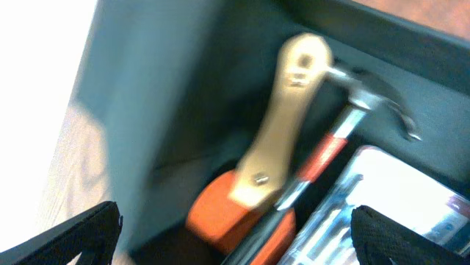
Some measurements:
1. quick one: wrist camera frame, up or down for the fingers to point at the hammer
up
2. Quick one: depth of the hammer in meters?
0.139 m
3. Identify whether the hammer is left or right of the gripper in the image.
right
